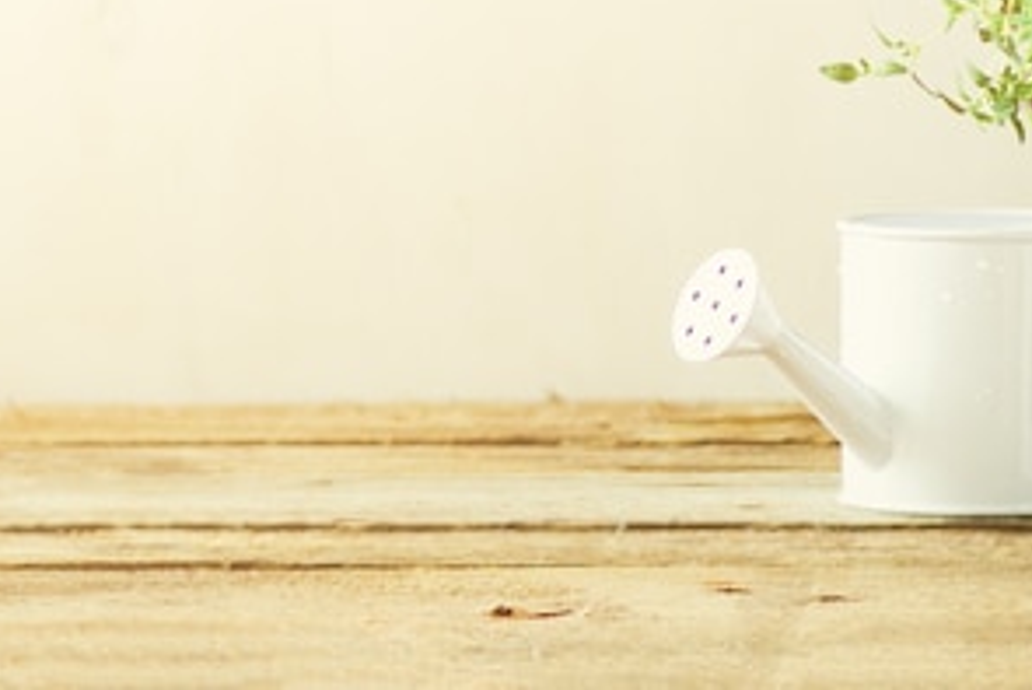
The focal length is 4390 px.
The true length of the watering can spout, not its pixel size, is 8 cm.
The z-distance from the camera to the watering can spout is 130 cm.
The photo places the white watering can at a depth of 133 cm.
